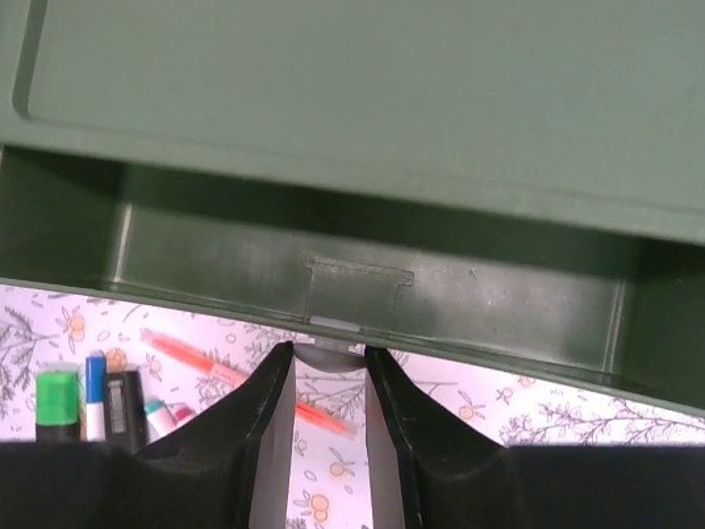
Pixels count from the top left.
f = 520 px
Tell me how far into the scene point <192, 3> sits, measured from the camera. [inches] 4.8
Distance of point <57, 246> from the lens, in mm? 143
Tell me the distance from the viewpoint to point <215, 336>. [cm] 33.6
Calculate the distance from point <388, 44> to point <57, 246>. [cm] 10.5
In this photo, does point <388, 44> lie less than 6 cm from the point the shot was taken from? Nope
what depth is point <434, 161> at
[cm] 11.2
